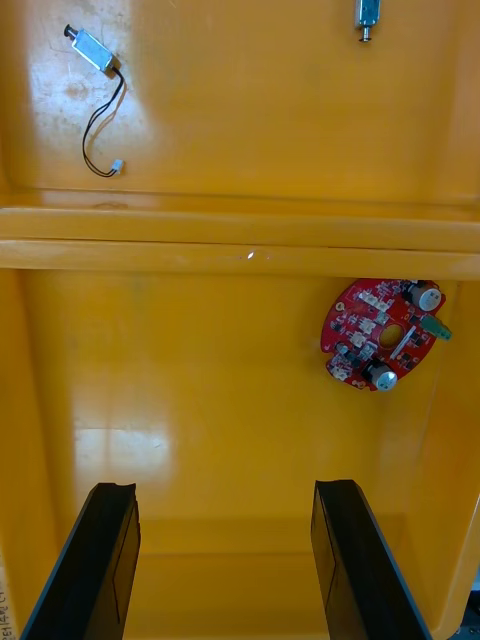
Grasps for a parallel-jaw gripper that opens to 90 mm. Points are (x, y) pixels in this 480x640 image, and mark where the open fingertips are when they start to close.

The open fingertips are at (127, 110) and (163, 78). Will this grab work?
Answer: No

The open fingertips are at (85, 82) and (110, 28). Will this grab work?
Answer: Yes

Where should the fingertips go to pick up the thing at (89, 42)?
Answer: [[73, 74], [105, 21]]

